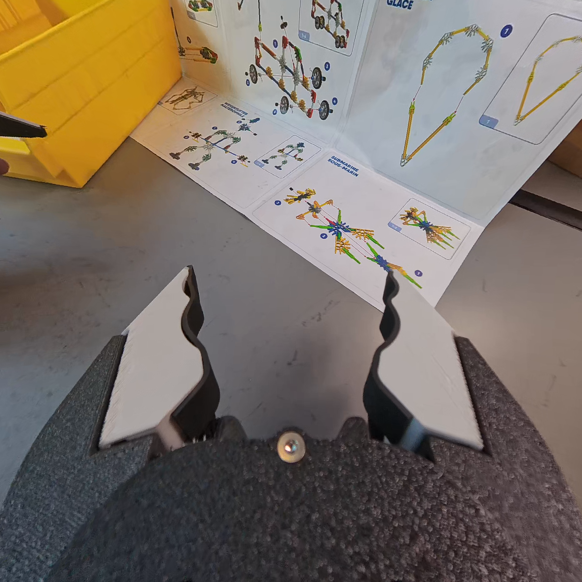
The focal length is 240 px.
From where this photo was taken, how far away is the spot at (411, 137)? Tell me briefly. Depth: 24.4 cm.
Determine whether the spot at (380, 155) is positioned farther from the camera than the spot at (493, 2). yes
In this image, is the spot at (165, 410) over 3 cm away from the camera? yes
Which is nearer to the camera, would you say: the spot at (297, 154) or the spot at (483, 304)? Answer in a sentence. The spot at (483, 304) is in front.
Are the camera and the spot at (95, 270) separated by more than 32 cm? no
